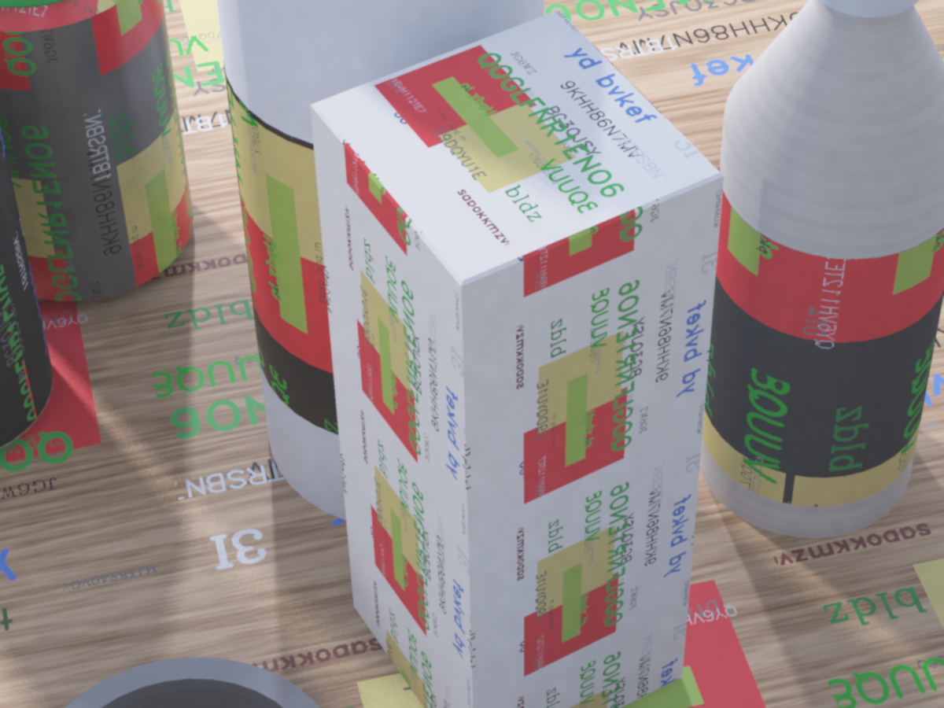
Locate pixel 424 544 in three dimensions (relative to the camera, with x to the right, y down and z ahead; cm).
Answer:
(-1.3, 5.0, 61.2)

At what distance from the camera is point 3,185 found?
0.688 meters

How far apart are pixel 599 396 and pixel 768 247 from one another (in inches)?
3.73

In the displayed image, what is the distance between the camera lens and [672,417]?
590 mm

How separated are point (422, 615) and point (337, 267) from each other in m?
0.109

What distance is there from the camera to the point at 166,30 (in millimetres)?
749

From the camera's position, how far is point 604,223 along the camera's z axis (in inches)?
20.71

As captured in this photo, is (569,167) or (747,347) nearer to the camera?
(569,167)

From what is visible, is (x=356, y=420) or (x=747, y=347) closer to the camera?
(x=356, y=420)

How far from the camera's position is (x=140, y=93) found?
2.421ft

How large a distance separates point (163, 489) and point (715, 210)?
25.6cm

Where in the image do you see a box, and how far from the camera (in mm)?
(518, 367), 543 mm

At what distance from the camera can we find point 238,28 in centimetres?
60.2

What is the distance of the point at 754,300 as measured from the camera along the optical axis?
0.655 m

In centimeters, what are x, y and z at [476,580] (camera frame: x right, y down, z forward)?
(0.1, 5.7, 59.1)

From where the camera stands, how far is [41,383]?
745 mm

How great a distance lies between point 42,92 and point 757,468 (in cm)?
24.7
